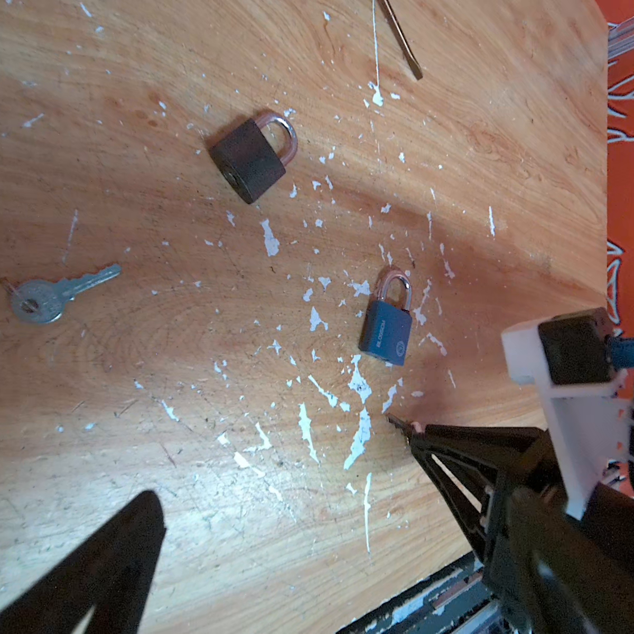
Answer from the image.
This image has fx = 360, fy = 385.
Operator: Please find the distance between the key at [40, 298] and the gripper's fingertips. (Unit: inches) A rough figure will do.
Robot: The gap between the jaw tips and the key at [40, 298] is about 5 inches.
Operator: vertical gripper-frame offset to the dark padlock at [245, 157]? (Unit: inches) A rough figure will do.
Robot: The end-effector-frame vertical offset from the gripper line to the dark padlock at [245, 157] comes out to 3 inches up.
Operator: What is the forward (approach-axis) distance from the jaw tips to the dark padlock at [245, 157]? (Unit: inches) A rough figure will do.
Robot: Counting only the direction the gripper points, the dark padlock at [245, 157] is ahead of the jaw tips by 5 inches.
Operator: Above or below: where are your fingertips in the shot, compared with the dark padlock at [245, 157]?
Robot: In the shot, the fingertips are below the dark padlock at [245, 157].
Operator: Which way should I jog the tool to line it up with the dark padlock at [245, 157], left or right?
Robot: From the hand's current position, the dark padlock at [245, 157] is to the left.
